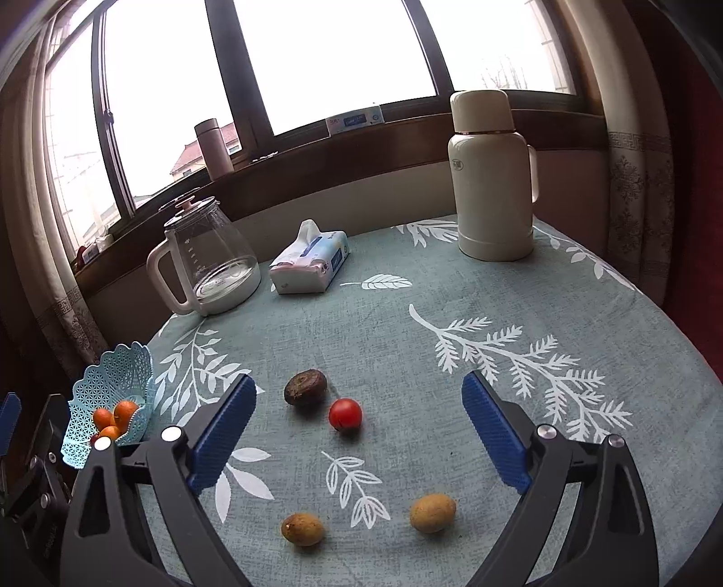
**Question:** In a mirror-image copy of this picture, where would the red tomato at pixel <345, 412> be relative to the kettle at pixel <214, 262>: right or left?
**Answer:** Left.

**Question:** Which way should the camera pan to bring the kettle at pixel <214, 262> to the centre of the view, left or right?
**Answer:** Left.

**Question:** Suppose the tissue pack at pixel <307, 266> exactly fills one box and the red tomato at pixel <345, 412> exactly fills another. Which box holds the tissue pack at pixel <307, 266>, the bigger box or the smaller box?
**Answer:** The bigger box.

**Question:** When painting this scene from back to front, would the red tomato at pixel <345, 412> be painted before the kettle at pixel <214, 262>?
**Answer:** No.

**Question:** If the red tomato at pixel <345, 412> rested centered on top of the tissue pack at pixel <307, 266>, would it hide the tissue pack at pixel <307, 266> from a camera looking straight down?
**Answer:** No.

